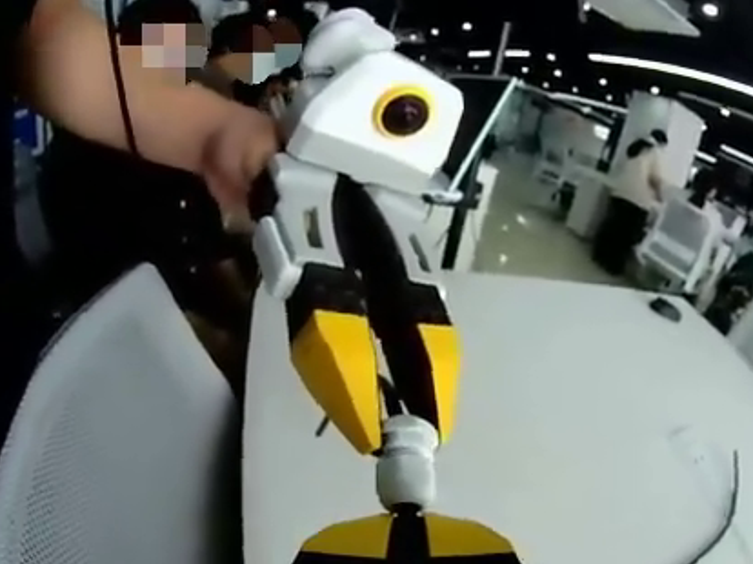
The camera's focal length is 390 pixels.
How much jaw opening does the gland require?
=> 0.7 inches.
